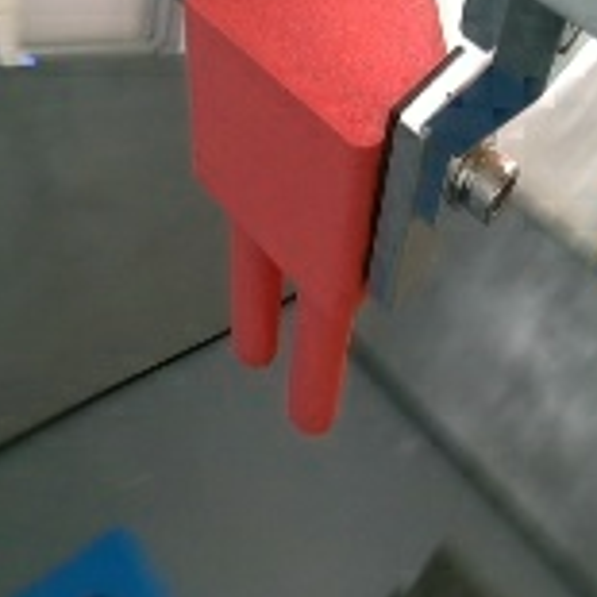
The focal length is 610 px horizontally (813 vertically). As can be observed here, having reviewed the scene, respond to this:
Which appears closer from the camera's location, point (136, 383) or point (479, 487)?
point (136, 383)

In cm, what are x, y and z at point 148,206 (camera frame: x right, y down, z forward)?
(-13.5, -6.2, 53.4)

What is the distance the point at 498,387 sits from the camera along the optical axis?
604 mm

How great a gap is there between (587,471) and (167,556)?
0.384m

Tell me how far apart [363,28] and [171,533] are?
375 mm

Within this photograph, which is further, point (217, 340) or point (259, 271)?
point (217, 340)

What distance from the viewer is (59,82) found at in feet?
1.564

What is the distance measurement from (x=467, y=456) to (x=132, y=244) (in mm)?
351

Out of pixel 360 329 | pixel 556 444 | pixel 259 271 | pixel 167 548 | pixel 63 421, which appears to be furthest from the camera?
pixel 360 329

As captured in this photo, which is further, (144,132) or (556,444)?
(556,444)

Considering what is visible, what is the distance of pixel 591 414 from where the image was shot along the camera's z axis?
1.898 ft

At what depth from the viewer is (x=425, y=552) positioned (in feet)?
1.682

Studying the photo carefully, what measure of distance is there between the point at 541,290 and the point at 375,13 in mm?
544

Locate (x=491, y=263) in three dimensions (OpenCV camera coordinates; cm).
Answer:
(20.0, -2.7, 64.0)

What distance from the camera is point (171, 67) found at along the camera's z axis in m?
0.558

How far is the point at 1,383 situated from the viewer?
0.432 metres

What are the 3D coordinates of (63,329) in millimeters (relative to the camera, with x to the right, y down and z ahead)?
(-187, 18, 470)

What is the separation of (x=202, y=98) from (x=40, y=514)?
35.4 centimetres

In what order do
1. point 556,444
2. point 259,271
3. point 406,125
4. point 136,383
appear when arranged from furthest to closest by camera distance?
point 556,444, point 136,383, point 259,271, point 406,125

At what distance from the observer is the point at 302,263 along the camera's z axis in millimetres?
134

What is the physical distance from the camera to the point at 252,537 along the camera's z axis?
46.4cm

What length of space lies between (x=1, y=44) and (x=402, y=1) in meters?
0.544

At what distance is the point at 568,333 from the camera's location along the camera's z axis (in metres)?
0.604
